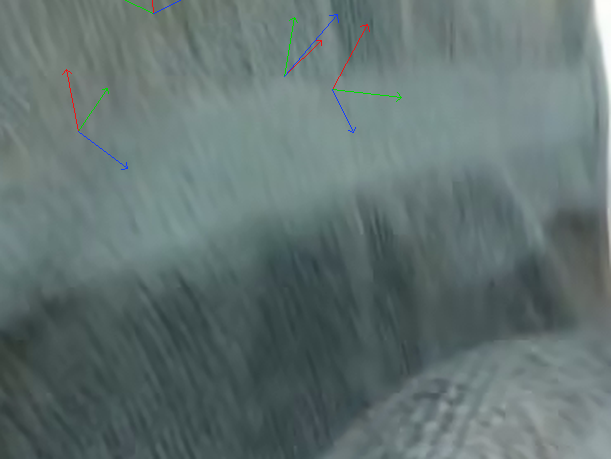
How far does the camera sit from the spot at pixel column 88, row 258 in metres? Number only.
0.108
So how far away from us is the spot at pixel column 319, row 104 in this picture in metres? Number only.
0.141
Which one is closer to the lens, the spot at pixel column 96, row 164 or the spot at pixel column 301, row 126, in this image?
spot at pixel column 96, row 164
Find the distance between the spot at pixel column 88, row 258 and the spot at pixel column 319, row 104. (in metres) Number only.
0.046
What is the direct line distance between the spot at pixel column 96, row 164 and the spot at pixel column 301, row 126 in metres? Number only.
0.036
